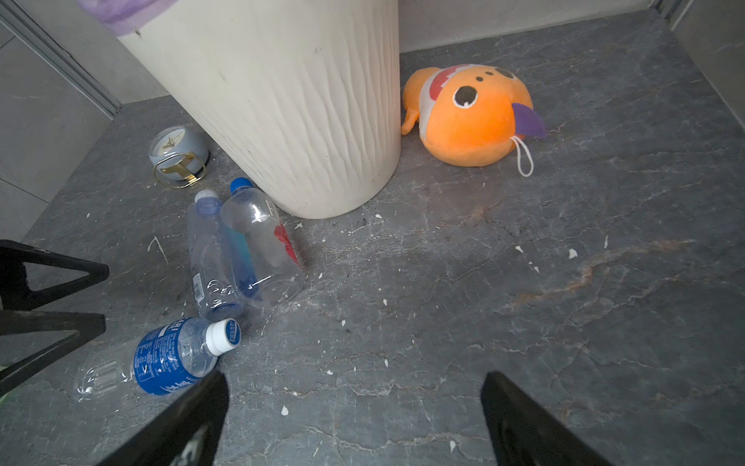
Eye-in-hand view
If a line-scan sensor read this frame column by column starting from the left edge, which would it capture first, the white cap at (223, 332) or the orange plush toy?
Answer:
the white cap
Were the wrist camera rolled upside down about its lens axis, would the orange plush toy show up to the left or right of the white cap at (223, 332)?
Answer:
left
